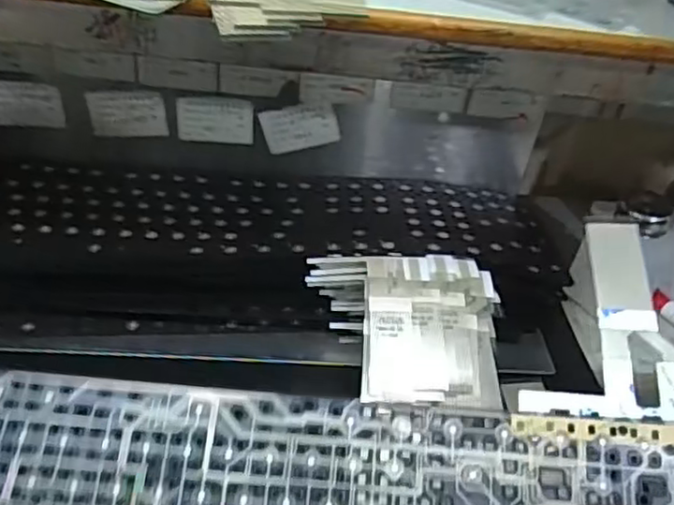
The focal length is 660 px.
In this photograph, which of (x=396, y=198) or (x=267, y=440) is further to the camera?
(x=396, y=198)

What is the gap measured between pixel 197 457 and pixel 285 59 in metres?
0.20

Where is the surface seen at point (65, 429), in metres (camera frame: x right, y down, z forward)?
(-0.126, 0.082, 0.303)

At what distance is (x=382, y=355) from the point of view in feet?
1.30

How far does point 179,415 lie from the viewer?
306 mm

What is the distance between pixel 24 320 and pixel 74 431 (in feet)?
0.63

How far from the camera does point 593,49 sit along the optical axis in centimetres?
32.4

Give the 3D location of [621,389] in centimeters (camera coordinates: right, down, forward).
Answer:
(13.4, 6.4, 30.8)

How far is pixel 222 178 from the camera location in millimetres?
555

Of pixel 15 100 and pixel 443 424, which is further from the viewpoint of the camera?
pixel 15 100

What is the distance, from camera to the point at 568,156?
70.9cm

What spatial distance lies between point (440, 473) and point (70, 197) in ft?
1.19

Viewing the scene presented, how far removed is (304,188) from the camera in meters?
0.55

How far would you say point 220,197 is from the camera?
530 millimetres

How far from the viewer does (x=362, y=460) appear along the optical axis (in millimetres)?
298

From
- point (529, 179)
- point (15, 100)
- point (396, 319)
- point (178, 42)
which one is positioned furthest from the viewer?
point (529, 179)

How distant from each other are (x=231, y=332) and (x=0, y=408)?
7.72 inches

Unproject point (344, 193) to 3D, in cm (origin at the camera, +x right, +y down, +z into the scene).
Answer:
(0.7, -4.9, 54.0)

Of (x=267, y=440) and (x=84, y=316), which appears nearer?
(x=267, y=440)

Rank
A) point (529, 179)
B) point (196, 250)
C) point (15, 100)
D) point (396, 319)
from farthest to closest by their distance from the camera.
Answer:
point (529, 179), point (15, 100), point (196, 250), point (396, 319)

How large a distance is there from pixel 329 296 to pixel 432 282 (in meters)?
0.08

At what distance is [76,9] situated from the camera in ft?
1.04

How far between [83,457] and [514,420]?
0.649ft
